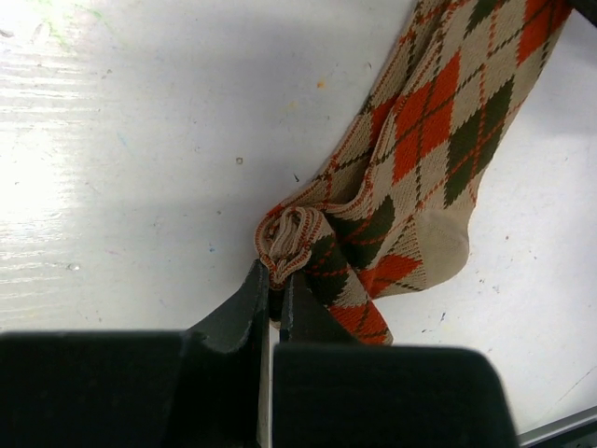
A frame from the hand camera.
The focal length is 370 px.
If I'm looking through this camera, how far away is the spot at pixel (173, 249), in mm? It's about 150 mm away.
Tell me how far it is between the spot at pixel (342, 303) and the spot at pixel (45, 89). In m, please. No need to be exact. About 0.13 m apart.
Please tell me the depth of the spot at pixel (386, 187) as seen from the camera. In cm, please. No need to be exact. Close to 16 cm.
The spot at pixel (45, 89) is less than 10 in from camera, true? yes
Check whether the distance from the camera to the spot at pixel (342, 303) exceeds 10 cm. yes
